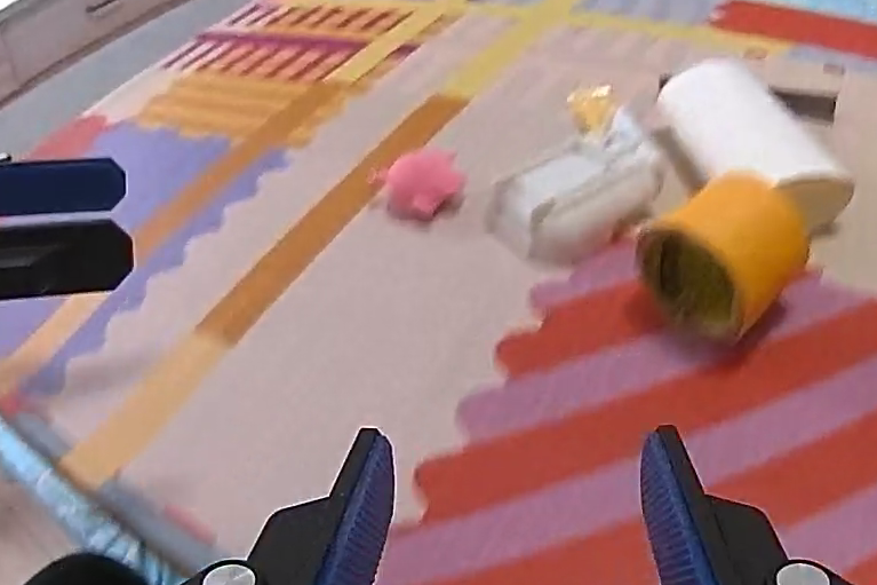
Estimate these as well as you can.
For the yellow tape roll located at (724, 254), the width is 6 cm.
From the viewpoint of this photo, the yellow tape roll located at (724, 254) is 21 cm away.
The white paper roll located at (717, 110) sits 30 cm from the camera.
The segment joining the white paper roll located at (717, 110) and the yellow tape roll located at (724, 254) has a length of 11 cm.
